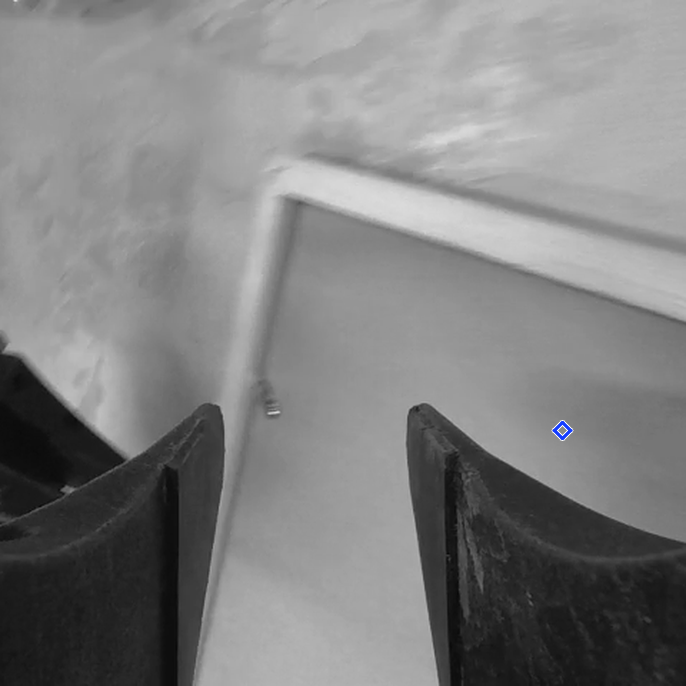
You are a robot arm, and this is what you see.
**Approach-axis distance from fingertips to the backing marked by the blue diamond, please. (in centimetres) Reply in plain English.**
1.6 cm more.

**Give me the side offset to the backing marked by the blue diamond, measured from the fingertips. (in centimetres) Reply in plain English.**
For the backing marked by the blue diamond: 7.3 cm to the right.

